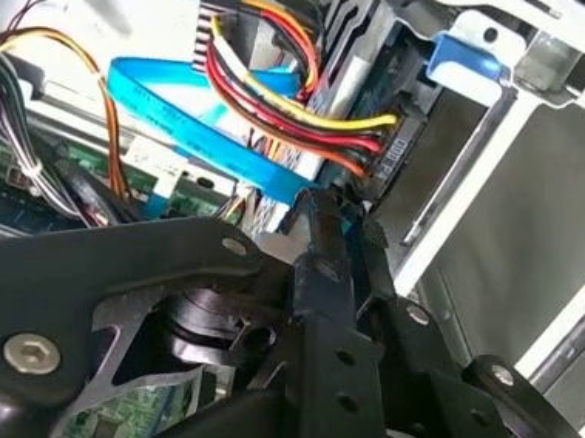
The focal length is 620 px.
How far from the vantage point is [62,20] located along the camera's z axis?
0.947ft

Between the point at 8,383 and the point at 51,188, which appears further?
the point at 51,188

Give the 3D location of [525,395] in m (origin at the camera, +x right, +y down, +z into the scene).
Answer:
(0.044, 0.033, 0.112)

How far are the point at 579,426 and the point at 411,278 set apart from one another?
6.5cm

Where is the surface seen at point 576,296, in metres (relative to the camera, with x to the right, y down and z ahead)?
(0.075, 0.021, 0.160)

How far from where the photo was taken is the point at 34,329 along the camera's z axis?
7.2cm

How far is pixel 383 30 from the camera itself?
15.3 centimetres

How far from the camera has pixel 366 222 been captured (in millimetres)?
153

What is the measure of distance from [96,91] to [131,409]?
0.661ft

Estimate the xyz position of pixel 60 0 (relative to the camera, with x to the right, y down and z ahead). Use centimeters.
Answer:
(-10.5, -9.8, 28.4)

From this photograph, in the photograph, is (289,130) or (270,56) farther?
(270,56)

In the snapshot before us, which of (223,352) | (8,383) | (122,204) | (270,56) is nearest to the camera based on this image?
(8,383)

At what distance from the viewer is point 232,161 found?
0.535 feet

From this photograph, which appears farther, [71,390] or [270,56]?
[270,56]

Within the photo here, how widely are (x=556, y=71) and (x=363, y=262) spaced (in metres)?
0.067

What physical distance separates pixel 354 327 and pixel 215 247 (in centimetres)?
2.8

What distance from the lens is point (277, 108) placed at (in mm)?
156

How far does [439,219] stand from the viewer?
0.164m

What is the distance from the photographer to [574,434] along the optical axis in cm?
10.6

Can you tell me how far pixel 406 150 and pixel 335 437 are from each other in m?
0.090

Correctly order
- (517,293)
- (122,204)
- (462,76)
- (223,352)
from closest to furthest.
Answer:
(223,352)
(462,76)
(517,293)
(122,204)

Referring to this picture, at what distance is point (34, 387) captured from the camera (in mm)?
65

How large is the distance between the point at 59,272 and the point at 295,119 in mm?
85
